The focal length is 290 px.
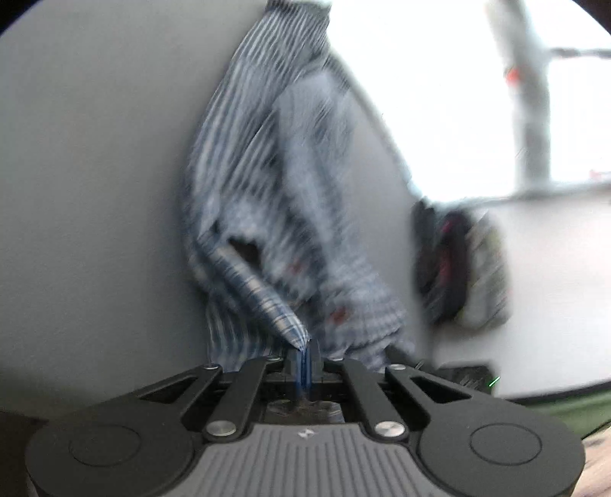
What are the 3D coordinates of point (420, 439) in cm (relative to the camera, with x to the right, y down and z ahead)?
(2.6, 3.7, 5.3)

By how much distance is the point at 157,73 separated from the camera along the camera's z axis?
17.7 centimetres

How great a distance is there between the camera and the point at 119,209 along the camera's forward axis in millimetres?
153

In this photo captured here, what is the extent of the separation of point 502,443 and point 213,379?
85 millimetres

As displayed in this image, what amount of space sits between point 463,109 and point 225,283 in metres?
0.781

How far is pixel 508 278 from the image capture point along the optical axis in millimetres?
785

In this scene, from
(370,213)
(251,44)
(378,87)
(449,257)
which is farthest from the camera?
(449,257)

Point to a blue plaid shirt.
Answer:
[275, 199]

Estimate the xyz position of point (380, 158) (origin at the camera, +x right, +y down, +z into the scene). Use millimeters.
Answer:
(181, -283, 635)

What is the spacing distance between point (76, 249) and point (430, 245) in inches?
30.37

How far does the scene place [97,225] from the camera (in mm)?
140

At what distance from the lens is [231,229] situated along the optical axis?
21.6 cm

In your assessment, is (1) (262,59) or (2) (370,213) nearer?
(1) (262,59)

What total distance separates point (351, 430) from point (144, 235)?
173 millimetres

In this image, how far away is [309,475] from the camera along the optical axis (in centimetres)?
4.5

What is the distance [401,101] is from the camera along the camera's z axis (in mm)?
638

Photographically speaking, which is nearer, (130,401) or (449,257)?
(130,401)

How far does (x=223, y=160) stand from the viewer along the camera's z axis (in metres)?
0.219
